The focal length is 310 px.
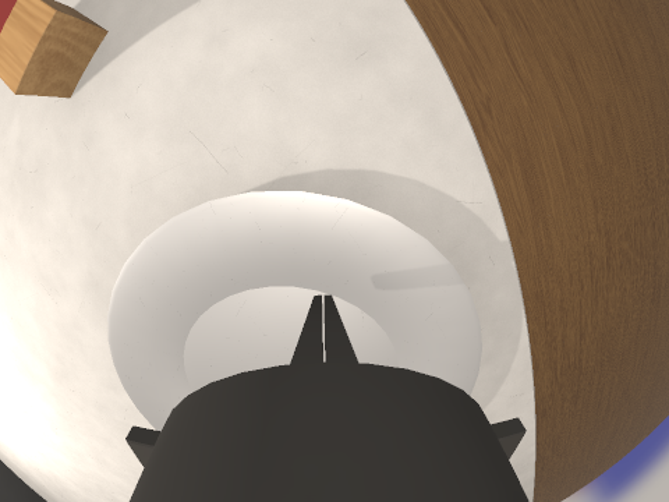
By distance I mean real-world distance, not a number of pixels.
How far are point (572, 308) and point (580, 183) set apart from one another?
1.926 feet

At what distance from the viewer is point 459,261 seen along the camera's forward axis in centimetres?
16.7

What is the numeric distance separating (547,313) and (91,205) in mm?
1508

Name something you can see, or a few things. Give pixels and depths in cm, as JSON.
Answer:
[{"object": "cube", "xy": [52, 52], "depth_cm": 8.5}, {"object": "plate", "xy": [261, 290], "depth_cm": 16.3}]

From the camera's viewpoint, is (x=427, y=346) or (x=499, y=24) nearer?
(x=427, y=346)

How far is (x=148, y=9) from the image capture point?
0.11 meters

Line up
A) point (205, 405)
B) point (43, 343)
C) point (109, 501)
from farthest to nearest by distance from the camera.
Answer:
point (109, 501) > point (43, 343) > point (205, 405)

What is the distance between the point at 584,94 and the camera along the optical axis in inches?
32.72

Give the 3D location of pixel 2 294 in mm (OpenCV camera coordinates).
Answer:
(-301, 40, 162)

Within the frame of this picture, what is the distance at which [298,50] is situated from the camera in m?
0.13

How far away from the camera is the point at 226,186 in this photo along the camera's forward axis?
0.485ft

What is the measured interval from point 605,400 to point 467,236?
2.59m

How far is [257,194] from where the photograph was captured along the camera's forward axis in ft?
0.44

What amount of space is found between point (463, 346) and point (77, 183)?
0.842 feet

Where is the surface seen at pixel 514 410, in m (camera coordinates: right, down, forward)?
(0.162, 0.141, 0.219)

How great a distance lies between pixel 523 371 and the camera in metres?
0.20

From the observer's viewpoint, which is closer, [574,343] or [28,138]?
[28,138]

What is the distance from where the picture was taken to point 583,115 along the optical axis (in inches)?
33.86
